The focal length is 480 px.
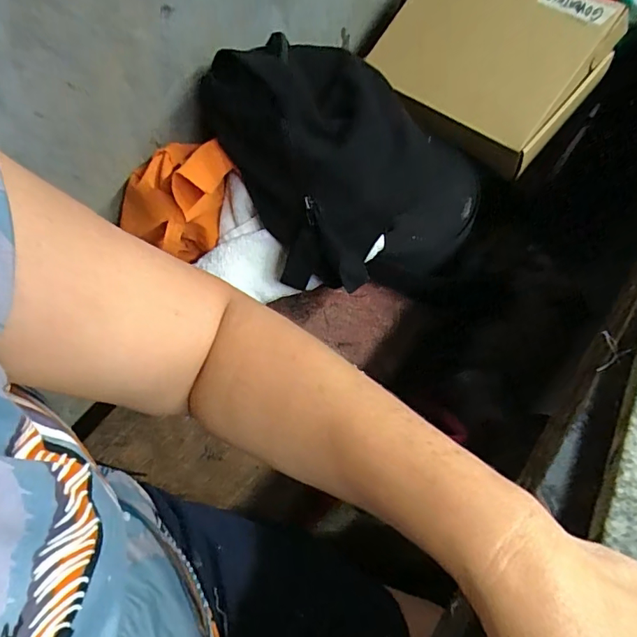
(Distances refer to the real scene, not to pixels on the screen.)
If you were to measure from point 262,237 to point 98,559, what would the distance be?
372 mm

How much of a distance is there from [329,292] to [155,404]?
34.7 cm

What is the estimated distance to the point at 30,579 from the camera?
0.19m

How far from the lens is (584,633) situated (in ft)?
0.56

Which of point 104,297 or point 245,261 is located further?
point 245,261

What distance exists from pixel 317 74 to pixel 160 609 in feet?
1.66

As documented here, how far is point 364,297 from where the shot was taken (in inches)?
23.31

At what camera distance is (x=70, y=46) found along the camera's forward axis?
42.6 cm

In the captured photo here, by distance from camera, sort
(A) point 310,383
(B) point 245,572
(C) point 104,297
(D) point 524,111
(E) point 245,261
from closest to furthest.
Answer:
(C) point 104,297
(A) point 310,383
(B) point 245,572
(E) point 245,261
(D) point 524,111

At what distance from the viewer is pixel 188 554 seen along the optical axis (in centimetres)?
39.0

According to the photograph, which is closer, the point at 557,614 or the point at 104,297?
the point at 557,614

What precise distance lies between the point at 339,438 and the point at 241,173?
38.4 cm

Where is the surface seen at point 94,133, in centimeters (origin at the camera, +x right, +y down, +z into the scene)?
(-22.6, -18.6, 48.8)

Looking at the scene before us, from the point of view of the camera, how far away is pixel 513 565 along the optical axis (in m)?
0.18

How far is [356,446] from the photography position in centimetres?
22.8

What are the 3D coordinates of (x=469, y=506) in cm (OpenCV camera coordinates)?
(6.2, 7.7, 19.8)

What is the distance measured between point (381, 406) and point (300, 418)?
0.04 m

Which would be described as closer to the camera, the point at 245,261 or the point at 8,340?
the point at 8,340

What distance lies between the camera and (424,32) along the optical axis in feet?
2.24

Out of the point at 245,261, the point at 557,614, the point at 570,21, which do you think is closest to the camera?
the point at 557,614

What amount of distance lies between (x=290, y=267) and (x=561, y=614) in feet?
1.31

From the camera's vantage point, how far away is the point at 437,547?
200 mm

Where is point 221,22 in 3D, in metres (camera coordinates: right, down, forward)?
(-0.111, -0.340, 0.555)
